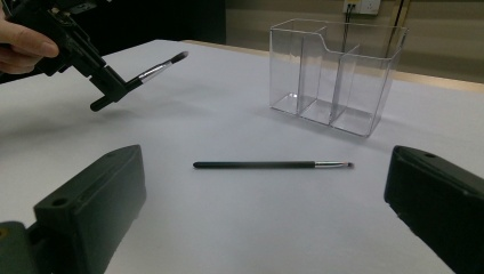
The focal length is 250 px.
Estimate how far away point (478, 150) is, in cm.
23.6
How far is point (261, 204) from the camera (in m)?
0.199
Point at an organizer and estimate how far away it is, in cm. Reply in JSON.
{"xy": [335, 58], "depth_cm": 24.1}
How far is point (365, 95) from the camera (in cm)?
23.9
